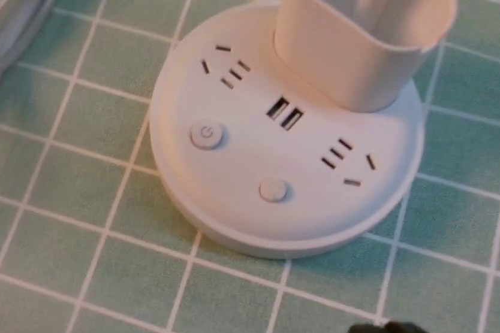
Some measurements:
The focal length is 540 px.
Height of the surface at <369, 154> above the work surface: 0.03 meters
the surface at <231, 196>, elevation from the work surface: 0.03 meters
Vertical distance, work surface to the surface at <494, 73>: 0.00 meters
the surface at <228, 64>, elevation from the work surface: 0.03 meters
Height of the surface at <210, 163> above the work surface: 0.03 meters
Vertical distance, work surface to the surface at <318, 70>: 0.04 meters
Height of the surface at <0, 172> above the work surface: 0.00 meters
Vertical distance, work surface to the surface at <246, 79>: 0.03 meters
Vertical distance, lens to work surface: 0.27 meters
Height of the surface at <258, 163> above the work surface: 0.03 meters
